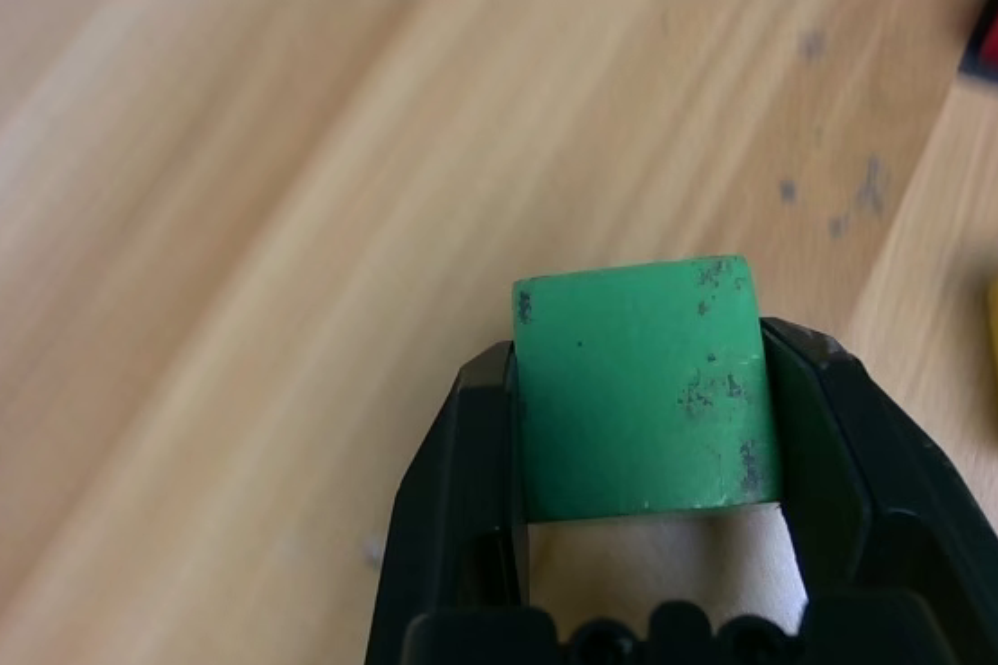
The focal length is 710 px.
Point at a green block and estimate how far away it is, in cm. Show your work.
Position in the image: (647, 419)
Endpoints: (629, 268), (655, 512)
Span in the image = sqrt((655 - 629)^2 + (512 - 268)^2) = 245 px
Real span ≈ 4.1 cm
Depth = focal length * real span / span in the image = 710 * 4.1 / 245 = 11.9 cm
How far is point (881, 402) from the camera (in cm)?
9.4
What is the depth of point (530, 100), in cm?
19.1
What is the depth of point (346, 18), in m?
0.205
